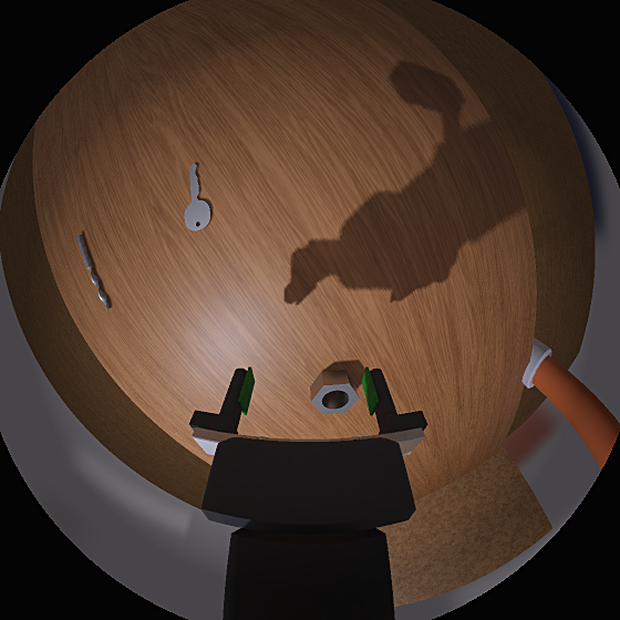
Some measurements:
Q1. How much distance separates the camera from point [485, 348] (centimetres)? Reply in plain English.
A1. Point [485, 348] sits about 19.1 cm away.

Q2. between the key at [196, 206] and the nut at [333, 400] which is further from camera
Reply in plain English.
A2. My answer is the nut.

Q3. Let me know the depth of point [285, 124]. Measure in centimetres. Reply in plain English.
A3. I'd estimate 11.0 cm.

Q4. Please compute the straight-line distance between the nut at [333, 400] and point [382, 302]. Measure in centimetres. Reply in plain English.
A4. approx 10.4 cm

Q5. Find the depth of point [359, 199]. Measure in centimetres. Reply in plain English.
A5. About 13.4 cm from the camera.

